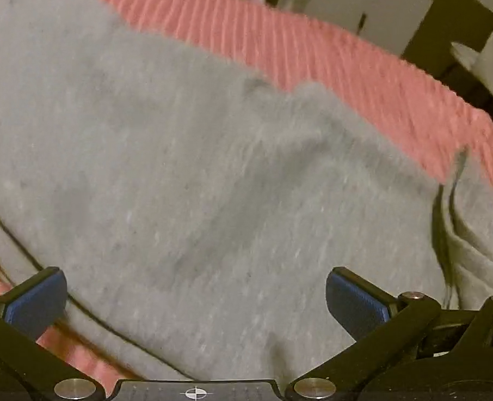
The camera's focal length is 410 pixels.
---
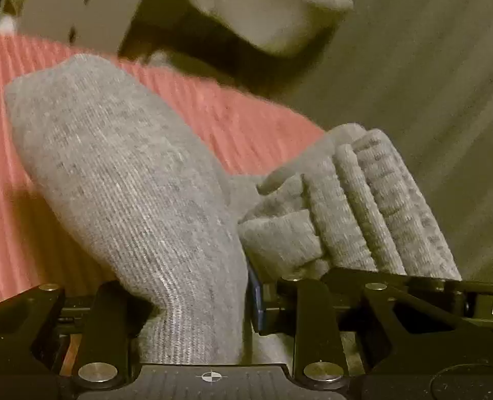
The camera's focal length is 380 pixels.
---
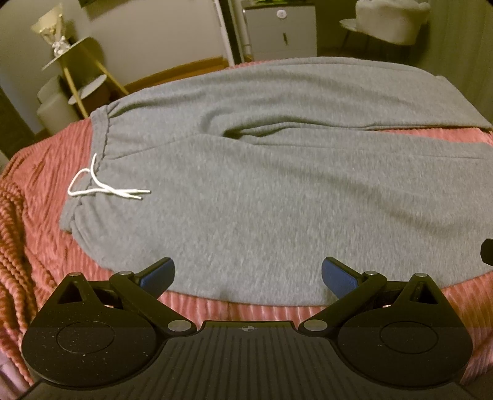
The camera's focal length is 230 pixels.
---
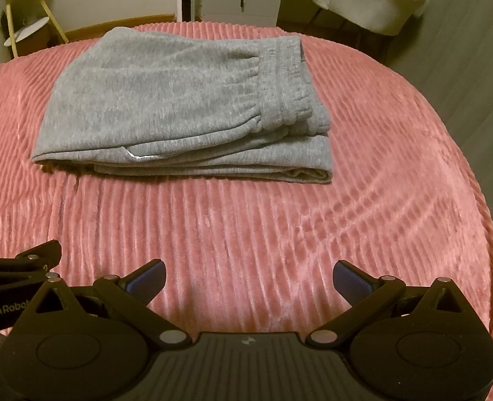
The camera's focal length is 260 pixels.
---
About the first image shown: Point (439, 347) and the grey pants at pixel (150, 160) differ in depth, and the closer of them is point (439, 347).
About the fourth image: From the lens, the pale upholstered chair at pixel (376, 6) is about 77.5 cm away.
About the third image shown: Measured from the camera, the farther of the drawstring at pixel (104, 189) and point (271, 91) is point (271, 91).
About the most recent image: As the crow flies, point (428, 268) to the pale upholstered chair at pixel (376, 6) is 113.6 cm.
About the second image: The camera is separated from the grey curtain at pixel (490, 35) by 98.8 cm.
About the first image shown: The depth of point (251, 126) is 28.9 cm.
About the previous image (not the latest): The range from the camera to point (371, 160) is 27.2 cm.
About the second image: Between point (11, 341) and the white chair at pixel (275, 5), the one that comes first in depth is point (11, 341).
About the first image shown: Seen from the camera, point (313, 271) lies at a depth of 24.0 cm.
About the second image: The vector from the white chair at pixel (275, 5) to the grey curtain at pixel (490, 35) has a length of 74.2 cm.
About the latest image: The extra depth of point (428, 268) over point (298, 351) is 18.2 cm.
